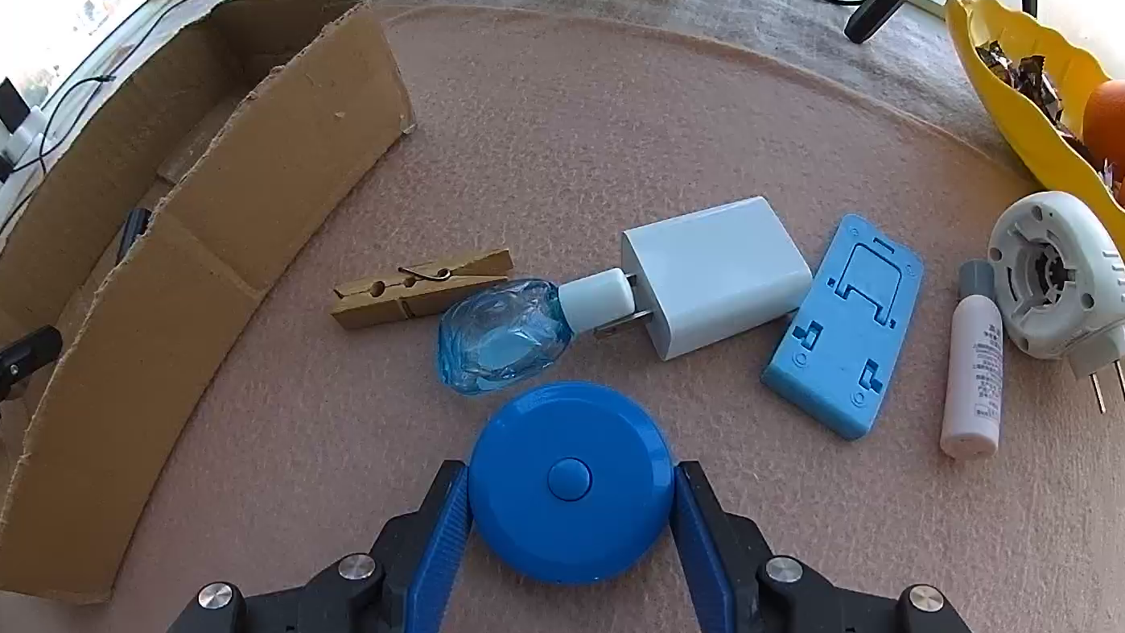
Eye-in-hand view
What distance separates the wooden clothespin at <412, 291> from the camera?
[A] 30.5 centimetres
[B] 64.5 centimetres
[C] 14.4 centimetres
C
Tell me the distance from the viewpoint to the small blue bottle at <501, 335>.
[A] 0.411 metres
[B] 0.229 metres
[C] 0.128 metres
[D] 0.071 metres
C
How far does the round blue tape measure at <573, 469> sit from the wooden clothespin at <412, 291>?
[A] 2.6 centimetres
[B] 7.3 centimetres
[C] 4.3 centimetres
B
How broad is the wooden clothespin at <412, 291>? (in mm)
15 millimetres
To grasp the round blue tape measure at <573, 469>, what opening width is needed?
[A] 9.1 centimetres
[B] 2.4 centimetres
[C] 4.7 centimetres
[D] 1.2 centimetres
C
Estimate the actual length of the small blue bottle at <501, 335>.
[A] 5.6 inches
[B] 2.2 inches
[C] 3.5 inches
B
